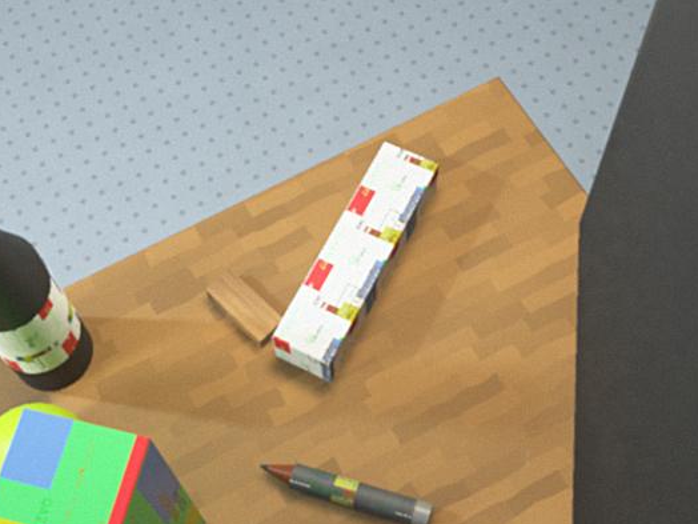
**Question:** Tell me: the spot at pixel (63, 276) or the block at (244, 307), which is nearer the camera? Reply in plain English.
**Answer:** I'd say the block at (244, 307).

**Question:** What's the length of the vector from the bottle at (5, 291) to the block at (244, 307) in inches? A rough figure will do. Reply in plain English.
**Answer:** 8in

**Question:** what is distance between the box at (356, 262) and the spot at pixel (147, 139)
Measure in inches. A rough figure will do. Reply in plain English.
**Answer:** Estimated: 38in.

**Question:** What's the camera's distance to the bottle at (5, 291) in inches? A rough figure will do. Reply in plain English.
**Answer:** I'd estimate 26in.

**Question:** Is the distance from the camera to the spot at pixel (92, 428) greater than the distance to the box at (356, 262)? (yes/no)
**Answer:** no

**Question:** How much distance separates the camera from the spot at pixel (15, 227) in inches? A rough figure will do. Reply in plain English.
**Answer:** Somewhere near 63in.

